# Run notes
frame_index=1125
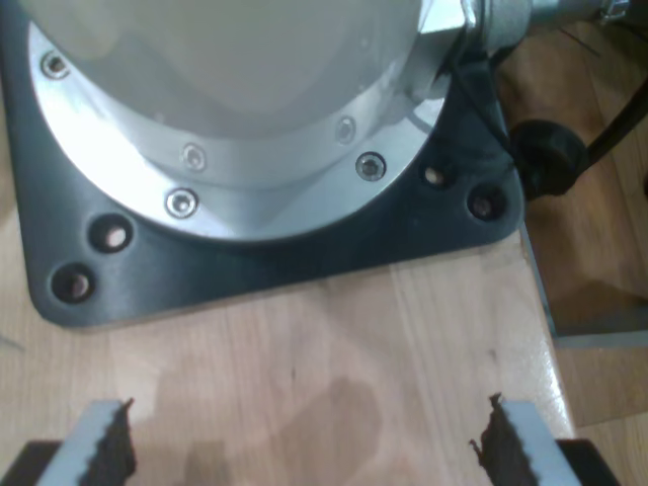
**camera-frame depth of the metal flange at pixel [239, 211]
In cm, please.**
I'd say 17.0 centimeters.

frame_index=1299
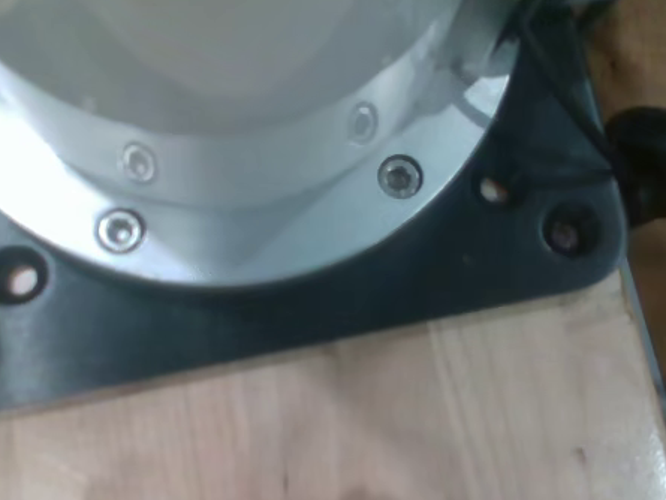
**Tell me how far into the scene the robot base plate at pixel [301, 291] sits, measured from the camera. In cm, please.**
Estimated at 18.0 centimeters.

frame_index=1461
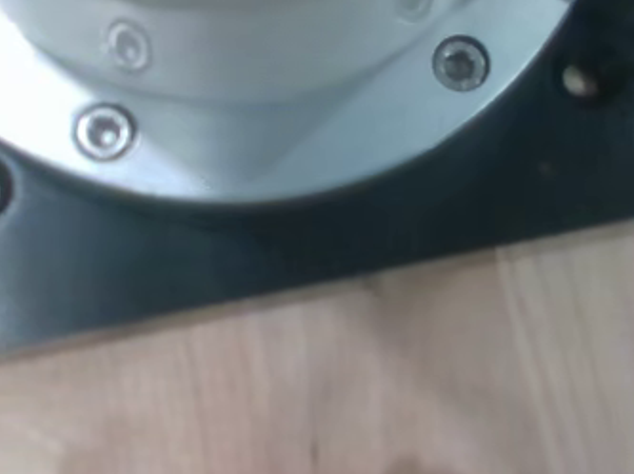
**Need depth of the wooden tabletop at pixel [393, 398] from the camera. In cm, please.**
Depth: 18.1 centimeters.

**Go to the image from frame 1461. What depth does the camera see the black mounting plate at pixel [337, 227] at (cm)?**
It's about 18.0 centimeters away.

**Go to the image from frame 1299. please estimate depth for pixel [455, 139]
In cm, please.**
Its depth is about 17.7 centimeters.

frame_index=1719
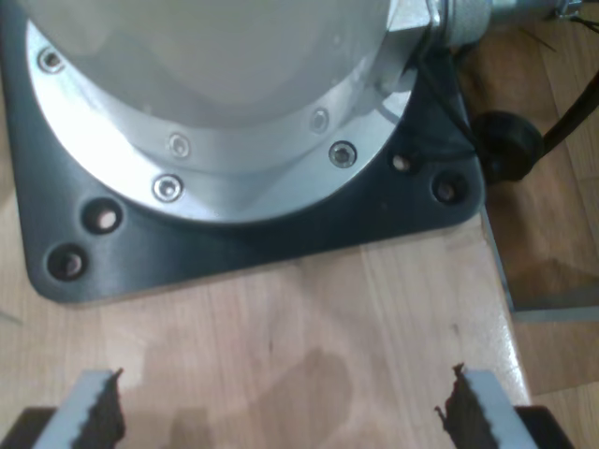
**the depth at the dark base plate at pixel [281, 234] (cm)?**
About 18.0 centimeters from the camera.

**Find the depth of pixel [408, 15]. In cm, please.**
Looks like 14.4 centimeters.

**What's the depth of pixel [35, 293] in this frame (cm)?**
Around 17.7 centimeters.

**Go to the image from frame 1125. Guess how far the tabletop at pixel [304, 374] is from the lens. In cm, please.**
The depth is 18.0 centimeters.

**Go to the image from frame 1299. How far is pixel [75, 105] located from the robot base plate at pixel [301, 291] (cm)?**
About 6.2 centimeters apart.

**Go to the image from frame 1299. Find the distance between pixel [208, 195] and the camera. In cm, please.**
16.6 centimeters from the camera.

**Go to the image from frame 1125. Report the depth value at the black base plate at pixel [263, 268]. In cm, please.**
17.9 centimeters from the camera.

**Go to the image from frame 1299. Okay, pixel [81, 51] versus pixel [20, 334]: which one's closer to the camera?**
The closer one is pixel [81, 51].

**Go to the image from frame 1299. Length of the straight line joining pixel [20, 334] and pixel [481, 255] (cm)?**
They're about 9.1 centimeters apart.

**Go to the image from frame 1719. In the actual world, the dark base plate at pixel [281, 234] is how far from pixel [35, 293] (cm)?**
roughly 7.8 centimeters

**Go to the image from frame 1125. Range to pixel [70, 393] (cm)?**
I'd say 17.5 centimeters.

